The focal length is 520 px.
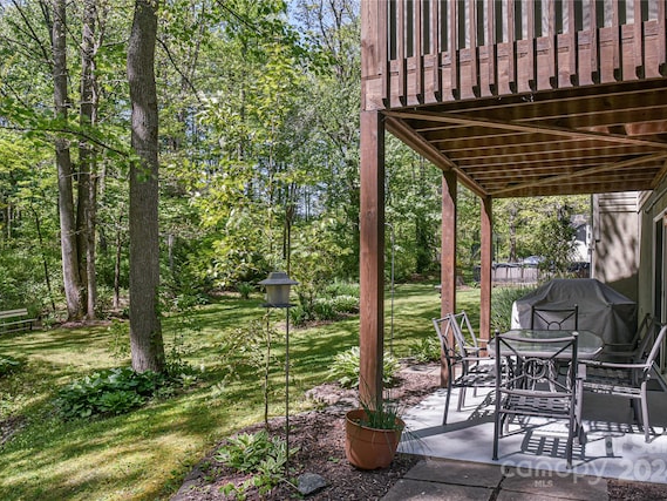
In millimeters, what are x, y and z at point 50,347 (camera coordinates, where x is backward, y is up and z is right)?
(-9260, -1740, -5049)

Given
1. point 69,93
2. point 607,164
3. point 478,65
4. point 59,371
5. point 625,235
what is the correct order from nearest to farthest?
point 478,65, point 607,164, point 59,371, point 625,235, point 69,93

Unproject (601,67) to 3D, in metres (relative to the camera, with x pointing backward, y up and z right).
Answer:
(-3.22, 1.13, 1.66)

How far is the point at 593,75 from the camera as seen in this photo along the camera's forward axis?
3232mm

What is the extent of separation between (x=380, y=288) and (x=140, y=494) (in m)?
2.21

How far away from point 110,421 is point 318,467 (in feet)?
9.69

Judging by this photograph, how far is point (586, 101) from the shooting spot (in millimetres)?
3977

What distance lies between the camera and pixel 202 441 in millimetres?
4557

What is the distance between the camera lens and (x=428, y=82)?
12.1 feet

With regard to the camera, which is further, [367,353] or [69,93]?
[69,93]

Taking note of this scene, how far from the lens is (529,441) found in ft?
13.3

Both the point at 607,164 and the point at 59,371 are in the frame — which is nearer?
the point at 607,164

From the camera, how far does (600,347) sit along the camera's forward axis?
4495mm

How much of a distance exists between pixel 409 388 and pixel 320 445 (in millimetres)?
2091

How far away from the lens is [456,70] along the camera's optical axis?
3.61 metres

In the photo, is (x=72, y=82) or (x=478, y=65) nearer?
(x=478, y=65)

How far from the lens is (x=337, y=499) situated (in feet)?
10.2

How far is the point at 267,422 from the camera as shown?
451 centimetres

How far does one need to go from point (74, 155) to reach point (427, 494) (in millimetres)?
12424

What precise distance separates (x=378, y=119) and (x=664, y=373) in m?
5.07

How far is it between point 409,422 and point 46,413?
14.1 feet

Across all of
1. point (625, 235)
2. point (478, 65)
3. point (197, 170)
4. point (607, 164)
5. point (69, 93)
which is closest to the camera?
point (478, 65)

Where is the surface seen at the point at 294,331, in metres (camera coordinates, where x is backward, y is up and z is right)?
(-10.92, -1.71, -0.81)
